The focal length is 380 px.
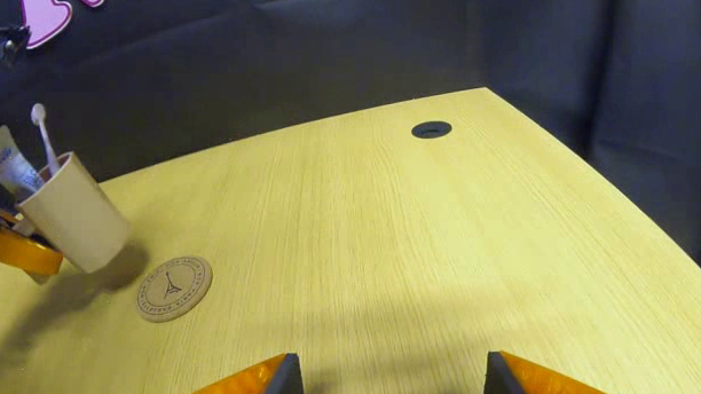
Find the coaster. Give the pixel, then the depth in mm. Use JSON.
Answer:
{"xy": [174, 289], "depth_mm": 313}

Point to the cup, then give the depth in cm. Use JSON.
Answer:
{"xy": [77, 214], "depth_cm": 24.8}

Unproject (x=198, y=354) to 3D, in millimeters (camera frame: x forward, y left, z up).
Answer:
(243, 119, -136)

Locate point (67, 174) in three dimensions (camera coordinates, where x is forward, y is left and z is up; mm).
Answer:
(238, 236, 22)

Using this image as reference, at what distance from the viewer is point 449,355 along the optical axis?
0.664 feet

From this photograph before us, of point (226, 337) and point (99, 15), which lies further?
point (99, 15)

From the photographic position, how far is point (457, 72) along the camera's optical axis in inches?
21.43

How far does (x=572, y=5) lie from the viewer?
0.427 metres

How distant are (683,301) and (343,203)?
326 millimetres

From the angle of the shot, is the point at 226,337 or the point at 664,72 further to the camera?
the point at 664,72

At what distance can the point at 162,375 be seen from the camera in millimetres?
228

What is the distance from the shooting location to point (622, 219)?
25.2cm

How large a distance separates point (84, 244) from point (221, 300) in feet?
0.452

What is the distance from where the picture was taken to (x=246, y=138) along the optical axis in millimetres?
604

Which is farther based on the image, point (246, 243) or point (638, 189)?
point (638, 189)

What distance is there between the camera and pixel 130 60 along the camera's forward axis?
456 mm

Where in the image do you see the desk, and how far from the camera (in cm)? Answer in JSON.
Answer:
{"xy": [387, 239], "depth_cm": 31.2}

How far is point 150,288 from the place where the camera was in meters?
0.320

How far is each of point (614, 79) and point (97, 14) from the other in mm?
796

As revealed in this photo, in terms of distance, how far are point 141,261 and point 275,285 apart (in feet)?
0.626
